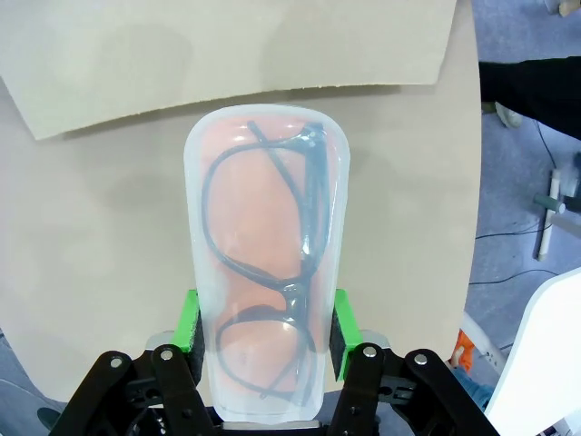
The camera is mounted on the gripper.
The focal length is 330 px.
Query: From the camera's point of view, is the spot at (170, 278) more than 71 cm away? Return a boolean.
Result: false
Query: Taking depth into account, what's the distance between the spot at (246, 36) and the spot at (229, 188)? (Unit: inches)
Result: approx. 5.1 in
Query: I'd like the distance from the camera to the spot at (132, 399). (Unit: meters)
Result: approx. 0.087 m
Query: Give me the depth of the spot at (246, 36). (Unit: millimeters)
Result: approx. 189 mm
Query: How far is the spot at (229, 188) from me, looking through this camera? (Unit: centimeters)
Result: approx. 11.9 cm
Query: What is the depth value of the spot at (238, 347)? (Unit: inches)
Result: approx. 5.3 in
